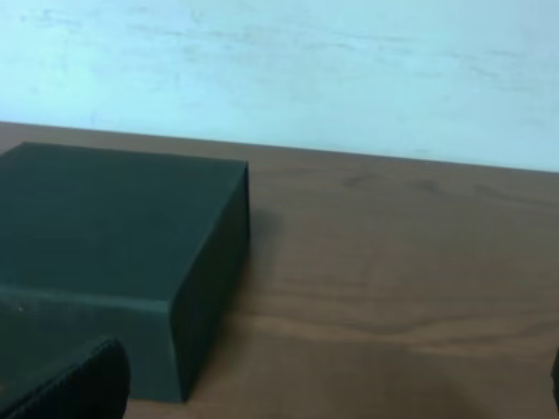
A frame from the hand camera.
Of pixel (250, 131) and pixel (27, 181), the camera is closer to pixel (27, 181).
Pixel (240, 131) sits 0.630 m from the camera.
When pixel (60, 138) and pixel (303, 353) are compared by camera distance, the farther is pixel (60, 138).
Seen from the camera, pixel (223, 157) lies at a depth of 0.598 m.
